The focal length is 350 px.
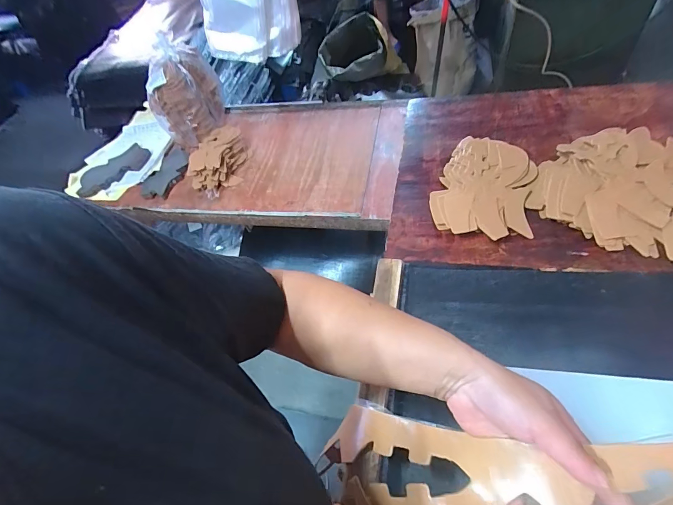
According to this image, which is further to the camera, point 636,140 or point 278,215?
point 278,215

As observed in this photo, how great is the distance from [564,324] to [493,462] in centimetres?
20.4

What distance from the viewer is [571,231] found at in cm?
48.4

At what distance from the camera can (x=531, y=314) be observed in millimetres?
425

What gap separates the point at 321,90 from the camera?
2.26 m

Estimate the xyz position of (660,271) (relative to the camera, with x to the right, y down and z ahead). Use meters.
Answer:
(0.393, 0.023, 0.429)

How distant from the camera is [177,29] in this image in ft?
6.14

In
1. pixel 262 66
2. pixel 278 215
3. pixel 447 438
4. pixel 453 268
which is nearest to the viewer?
pixel 447 438

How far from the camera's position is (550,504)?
0.843 ft

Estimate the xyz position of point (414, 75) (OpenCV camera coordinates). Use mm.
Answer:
(457, -1040, 2077)

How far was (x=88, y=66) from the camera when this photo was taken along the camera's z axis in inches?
67.36

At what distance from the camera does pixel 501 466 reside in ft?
0.92

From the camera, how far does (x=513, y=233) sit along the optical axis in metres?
0.50

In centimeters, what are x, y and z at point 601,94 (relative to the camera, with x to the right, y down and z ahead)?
(47.1, -28.2, 62.9)

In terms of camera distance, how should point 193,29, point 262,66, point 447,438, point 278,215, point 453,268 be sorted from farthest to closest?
point 262,66 → point 193,29 → point 278,215 → point 453,268 → point 447,438

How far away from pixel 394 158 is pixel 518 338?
0.64m

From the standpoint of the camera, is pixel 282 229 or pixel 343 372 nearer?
pixel 343 372

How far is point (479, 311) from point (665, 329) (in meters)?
0.18

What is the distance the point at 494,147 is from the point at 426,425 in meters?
0.45

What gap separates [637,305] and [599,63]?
1505 millimetres

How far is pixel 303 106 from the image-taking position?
1244mm

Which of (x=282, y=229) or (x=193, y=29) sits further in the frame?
(x=193, y=29)

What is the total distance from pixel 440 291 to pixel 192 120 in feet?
3.22
